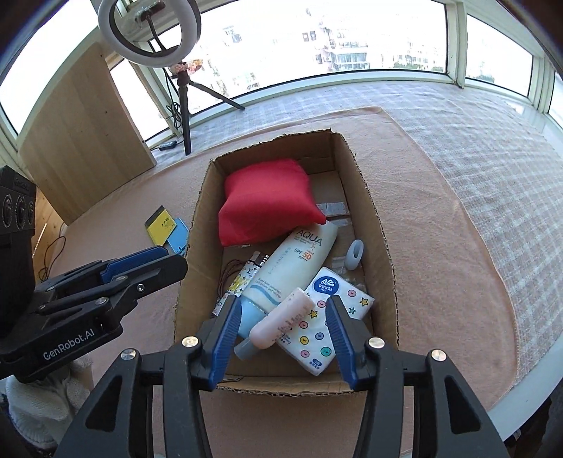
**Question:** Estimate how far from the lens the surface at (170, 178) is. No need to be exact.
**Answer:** The depth is 39 cm.

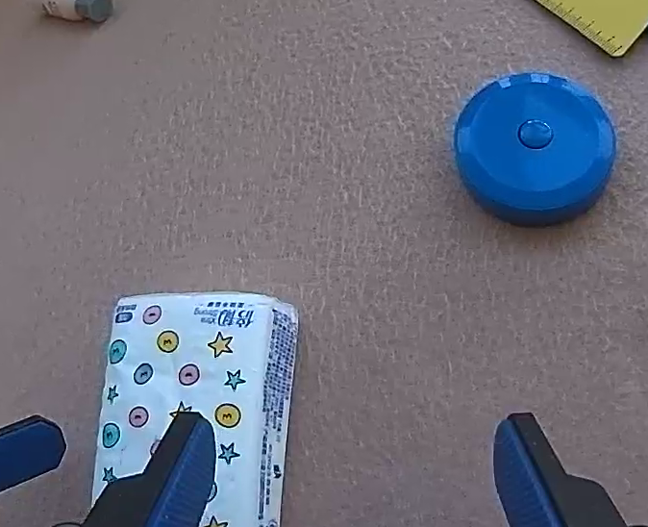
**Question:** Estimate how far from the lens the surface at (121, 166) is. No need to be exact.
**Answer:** The depth is 24 cm.

